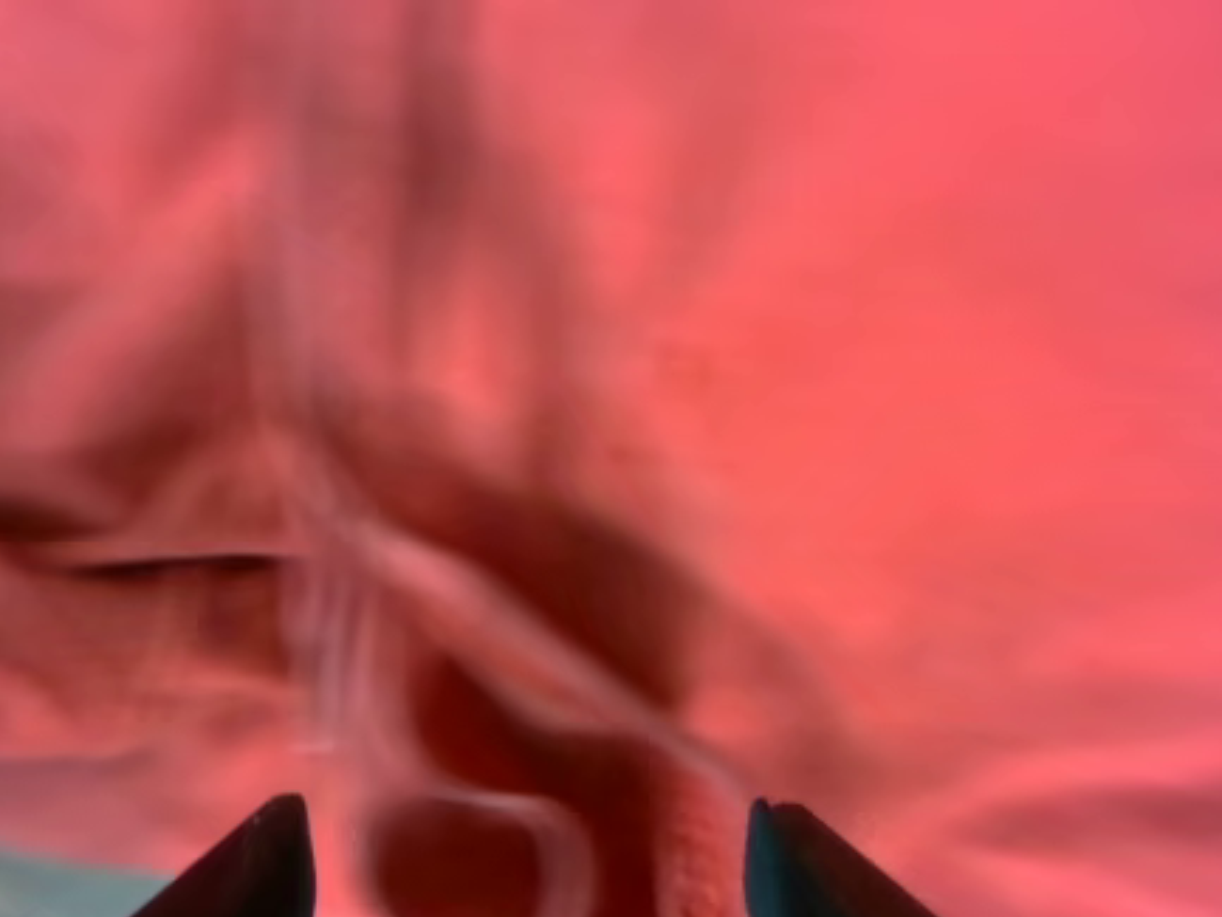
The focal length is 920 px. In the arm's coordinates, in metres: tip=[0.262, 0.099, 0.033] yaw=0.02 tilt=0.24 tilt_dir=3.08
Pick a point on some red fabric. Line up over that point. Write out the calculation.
Red fabric: pixel (537, 424)
Spot straight below the gripper: (619, 639)
Offset right in the picture ~ -0.012 m
Offset up in the picture ~ 0.030 m
Picture right, in the arm's axes = (cos(yaw), sin(yaw)) = (cos(0.02), sin(0.02)) = (1.000, 0.020)
Picture up, in the arm's axes = (-sin(yaw), cos(yaw)) = (-0.020, 1.000)
Move = offset right * picture right + offset up * picture up = -0.012 * (1.000, 0.020) + 0.030 * (-0.020, 1.000) = (-0.013, 0.030) m
New position = tip + move = (0.262, 0.099) + (-0.013, 0.030) = (0.249, 0.129) m
Length of the move = sqrt((-0.013)**2 + 0.030**2) = 0.033 m
Already lined up (within 0.02 m)? 0.033 >= 0.02, so no
